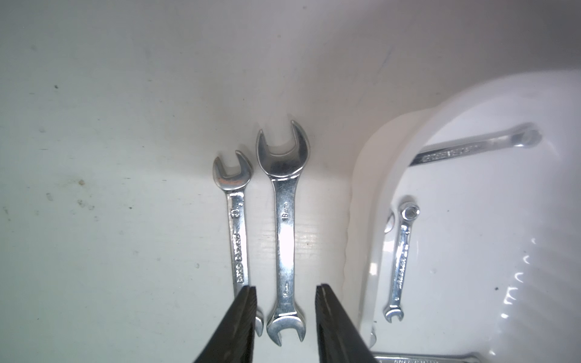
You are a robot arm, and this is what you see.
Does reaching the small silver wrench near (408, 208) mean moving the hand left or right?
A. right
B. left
A.
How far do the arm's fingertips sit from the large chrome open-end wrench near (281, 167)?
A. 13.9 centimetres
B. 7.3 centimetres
B.
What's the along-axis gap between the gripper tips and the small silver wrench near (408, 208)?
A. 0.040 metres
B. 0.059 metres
B.
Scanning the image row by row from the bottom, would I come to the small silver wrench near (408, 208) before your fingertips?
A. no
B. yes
A.
